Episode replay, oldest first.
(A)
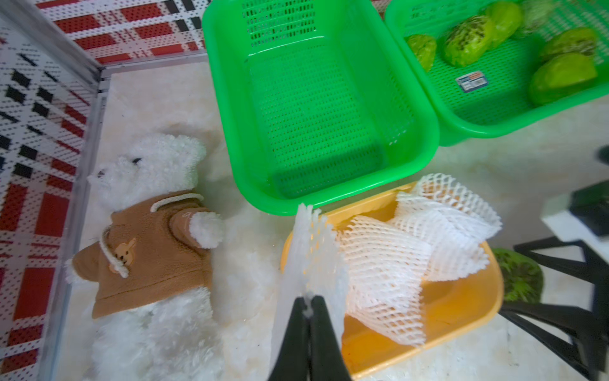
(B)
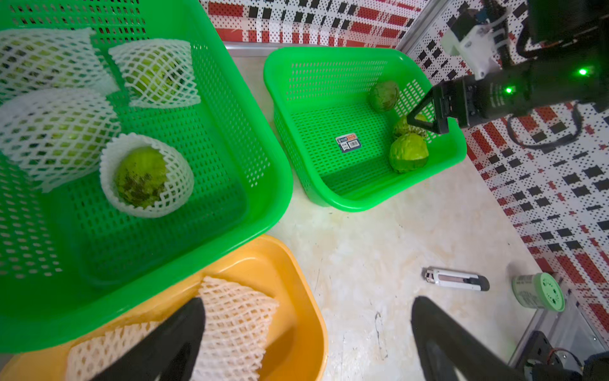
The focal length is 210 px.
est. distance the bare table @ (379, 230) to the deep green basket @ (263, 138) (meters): 0.262
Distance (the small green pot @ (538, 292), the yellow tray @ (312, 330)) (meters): 0.491
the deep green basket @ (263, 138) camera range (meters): 0.264
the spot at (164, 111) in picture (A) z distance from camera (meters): 0.404
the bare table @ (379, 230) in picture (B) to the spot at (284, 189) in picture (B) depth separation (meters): 0.145
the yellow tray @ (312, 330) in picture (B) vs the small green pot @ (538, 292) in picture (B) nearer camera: yellow tray
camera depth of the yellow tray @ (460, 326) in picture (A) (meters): 0.236
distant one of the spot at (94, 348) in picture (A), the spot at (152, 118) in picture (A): spot at (152, 118) in picture (A)
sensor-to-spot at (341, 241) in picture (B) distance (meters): 0.357
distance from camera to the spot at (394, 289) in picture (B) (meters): 0.361
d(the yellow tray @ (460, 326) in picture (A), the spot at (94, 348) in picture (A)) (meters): 0.397
